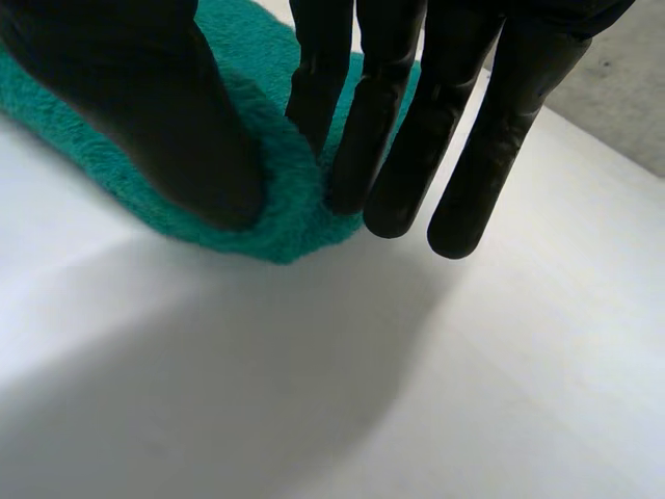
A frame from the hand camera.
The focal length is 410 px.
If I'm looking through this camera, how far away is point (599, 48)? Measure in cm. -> 52.4 cm.
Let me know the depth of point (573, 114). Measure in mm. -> 564 mm.
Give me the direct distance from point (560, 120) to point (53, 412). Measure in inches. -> 24.6 in.
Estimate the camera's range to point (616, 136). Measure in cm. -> 54.3 cm.
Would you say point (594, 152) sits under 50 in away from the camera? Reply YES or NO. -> YES.
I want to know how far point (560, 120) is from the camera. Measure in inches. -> 21.8 in.
